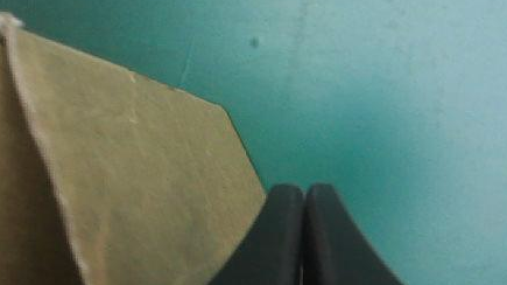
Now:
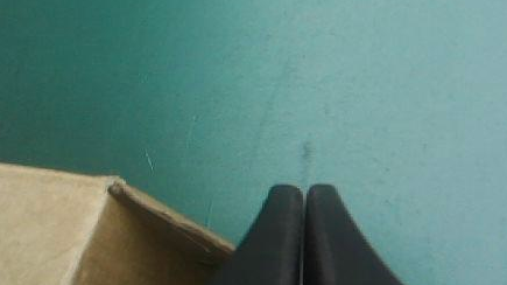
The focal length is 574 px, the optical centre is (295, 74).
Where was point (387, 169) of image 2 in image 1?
[402, 12]
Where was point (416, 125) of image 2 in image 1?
out of view
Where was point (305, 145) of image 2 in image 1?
out of view
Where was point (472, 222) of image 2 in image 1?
[495, 79]
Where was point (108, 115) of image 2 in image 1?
out of view
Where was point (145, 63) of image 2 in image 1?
out of view
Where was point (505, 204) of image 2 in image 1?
out of view
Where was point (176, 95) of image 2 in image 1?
out of view
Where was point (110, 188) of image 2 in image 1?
out of view
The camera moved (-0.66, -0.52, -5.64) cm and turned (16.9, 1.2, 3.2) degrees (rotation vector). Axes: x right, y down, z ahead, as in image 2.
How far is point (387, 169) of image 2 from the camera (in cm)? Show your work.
In image 1: (402, 12)
Lens distortion: small
Without the rotation = (402, 12) rotated by (-16.9, -1.2, -3.2) degrees = (392, 177)
Disparity in y = 177 − 169 = 8 px, too small to triangulate
Estimated depth ≈ 32.8 cm
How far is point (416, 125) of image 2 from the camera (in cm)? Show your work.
In image 1: out of view, so can't triangulate
Estimated depth ≈ 33.4 cm
